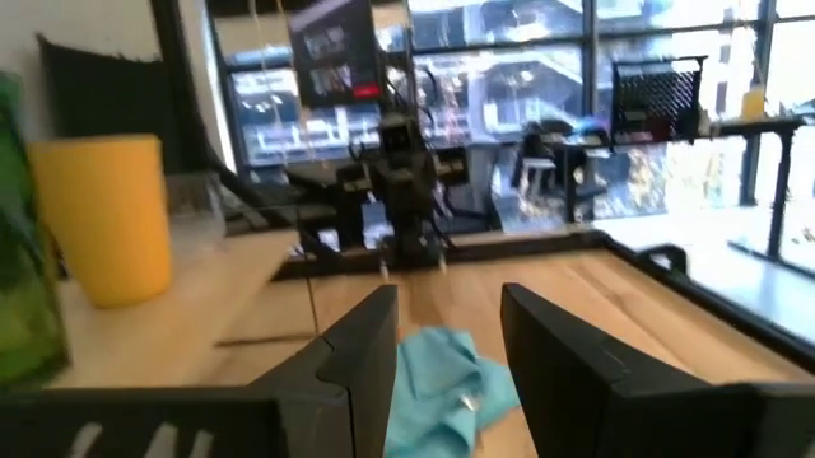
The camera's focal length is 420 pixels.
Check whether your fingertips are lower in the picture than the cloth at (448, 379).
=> No.
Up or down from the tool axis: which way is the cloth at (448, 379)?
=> Down.
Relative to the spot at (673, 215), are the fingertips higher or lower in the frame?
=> Lower.
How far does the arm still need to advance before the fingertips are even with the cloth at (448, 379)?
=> 24 centimeters.
